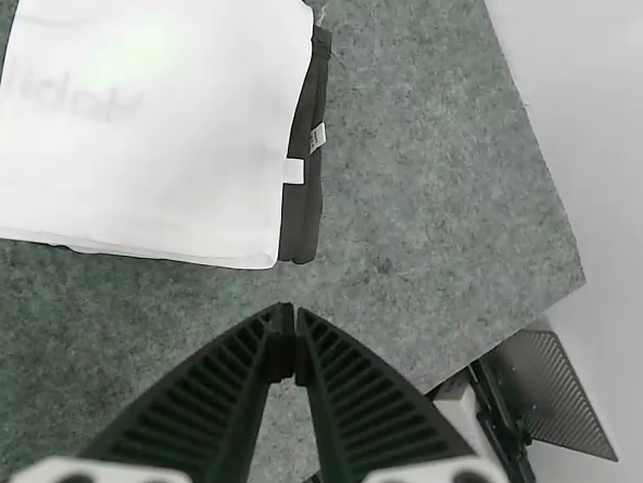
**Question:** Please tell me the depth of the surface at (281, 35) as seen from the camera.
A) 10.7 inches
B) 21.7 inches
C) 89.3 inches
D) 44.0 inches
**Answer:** A)

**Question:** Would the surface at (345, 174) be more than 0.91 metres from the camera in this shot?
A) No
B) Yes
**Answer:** A)

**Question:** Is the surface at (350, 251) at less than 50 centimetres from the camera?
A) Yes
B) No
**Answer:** A)

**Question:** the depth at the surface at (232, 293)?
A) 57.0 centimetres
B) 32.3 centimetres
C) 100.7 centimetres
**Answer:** B)

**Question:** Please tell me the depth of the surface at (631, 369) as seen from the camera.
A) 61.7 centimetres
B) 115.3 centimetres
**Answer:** A)

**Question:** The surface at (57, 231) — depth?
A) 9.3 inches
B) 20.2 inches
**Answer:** A)

